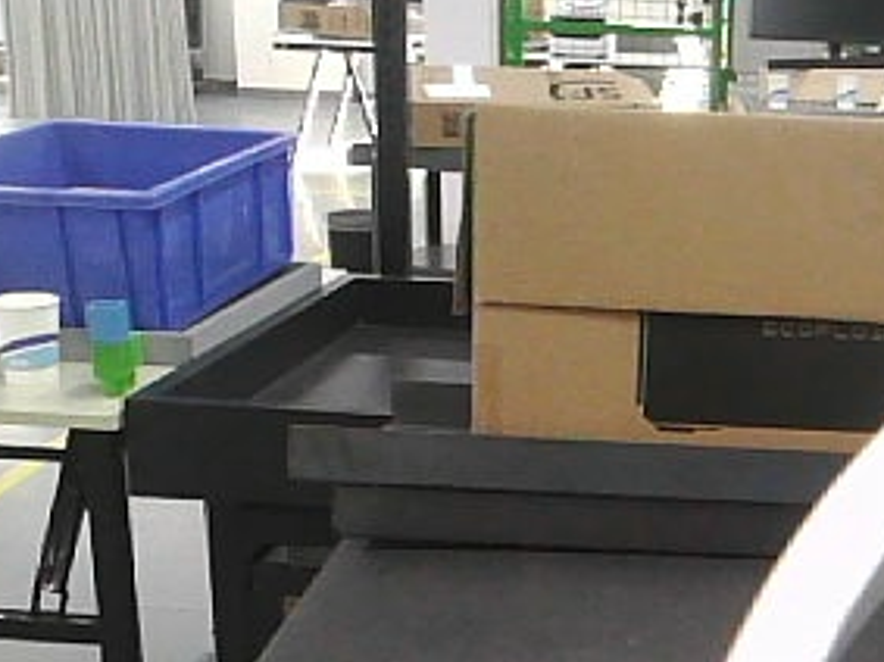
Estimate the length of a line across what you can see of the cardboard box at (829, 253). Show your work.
Actual size ~ 22.1 cm
Edge pixels: (825, 448), (833, 121)
Size in the image = sqrt((833 - 825)**2 + (448 - 121)**2) = 327 px
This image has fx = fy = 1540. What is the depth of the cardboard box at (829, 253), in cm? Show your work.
Distance from the camera = focal length * actual size / size in the image = 1540 * 22.1 / 327 = 104.1 cm
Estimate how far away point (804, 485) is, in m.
1.044
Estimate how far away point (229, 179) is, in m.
1.910
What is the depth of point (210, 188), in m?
1.859
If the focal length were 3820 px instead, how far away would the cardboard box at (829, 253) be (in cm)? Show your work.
Distance from the camera = focal length * actual size / size in the image = 3820 * 22.1 / 327 = 258.2 cm
